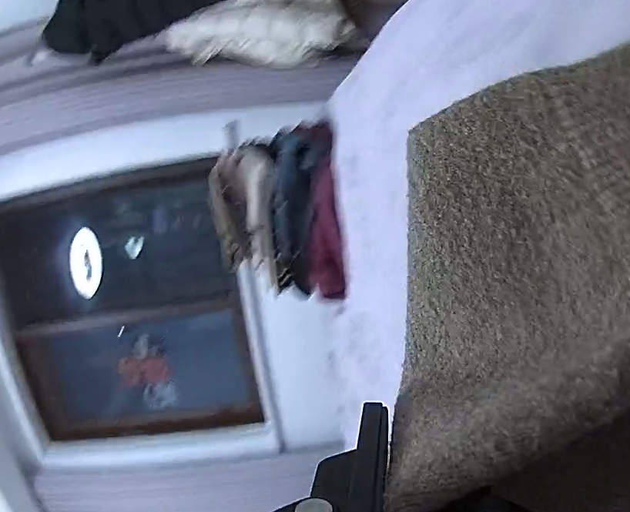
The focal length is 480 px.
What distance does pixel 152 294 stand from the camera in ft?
7.382

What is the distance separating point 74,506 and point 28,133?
6.408 feet

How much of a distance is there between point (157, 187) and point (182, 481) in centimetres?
145.1

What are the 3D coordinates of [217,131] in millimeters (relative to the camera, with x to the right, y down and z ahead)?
(-440, -548, 2026)

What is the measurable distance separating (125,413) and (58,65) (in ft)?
5.818

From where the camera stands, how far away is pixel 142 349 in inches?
90.68

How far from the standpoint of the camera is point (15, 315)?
7.361ft

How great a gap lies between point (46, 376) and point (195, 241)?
1203 mm

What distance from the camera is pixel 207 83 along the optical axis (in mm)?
1752

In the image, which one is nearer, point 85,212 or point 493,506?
point 493,506

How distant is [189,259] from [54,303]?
822 mm

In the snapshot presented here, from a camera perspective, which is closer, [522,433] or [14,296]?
[522,433]

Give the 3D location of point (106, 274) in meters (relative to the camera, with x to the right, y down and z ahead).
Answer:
(-1.049, 0.073, 2.223)

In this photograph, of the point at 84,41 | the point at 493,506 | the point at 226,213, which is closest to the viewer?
the point at 493,506

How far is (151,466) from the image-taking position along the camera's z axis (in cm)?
219.0

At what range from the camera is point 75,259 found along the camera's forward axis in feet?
7.218

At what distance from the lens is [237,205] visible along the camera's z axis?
3.255 ft

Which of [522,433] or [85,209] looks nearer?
[522,433]

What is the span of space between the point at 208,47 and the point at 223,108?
28.3cm

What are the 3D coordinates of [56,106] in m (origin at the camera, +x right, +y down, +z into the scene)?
(-1.068, -0.614, 1.665)

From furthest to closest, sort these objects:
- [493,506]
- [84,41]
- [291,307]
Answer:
[291,307] > [84,41] > [493,506]

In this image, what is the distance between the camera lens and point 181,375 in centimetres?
233.4

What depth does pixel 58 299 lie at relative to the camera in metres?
2.239
